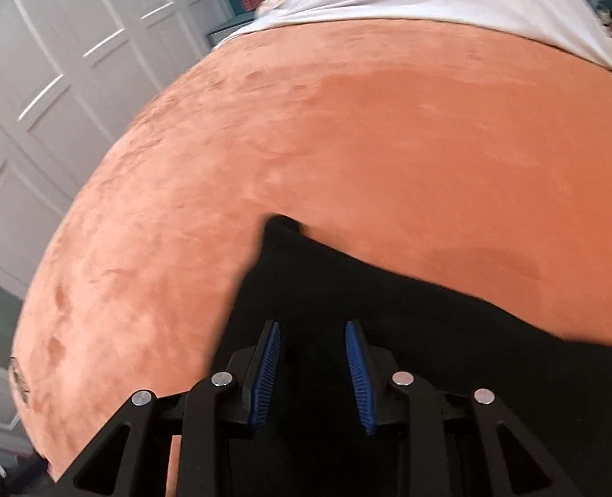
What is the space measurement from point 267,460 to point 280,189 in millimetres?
227

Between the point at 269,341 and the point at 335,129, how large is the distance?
0.253 m

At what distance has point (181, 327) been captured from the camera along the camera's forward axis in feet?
0.697

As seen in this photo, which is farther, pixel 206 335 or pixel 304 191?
pixel 304 191

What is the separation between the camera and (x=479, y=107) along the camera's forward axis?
0.820 ft

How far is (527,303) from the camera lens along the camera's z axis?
0.462ft

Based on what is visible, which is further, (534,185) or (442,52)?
(442,52)

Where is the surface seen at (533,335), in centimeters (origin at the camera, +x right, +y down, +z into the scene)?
(14.5, 5.4, 12.3)

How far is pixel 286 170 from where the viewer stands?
272 mm

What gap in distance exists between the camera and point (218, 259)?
23.9 cm

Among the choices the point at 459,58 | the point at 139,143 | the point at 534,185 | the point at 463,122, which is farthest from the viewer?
the point at 139,143

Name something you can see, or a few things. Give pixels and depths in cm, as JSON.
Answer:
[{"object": "pants", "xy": [404, 332], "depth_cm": 15.2}]

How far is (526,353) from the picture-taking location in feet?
0.393

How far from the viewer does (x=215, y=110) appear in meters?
0.409

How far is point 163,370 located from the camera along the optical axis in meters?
0.196

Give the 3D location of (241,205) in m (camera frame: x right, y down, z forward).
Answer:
(-0.064, -0.043, 0.265)

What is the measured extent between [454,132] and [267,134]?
0.718 feet

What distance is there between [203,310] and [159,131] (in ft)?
1.348
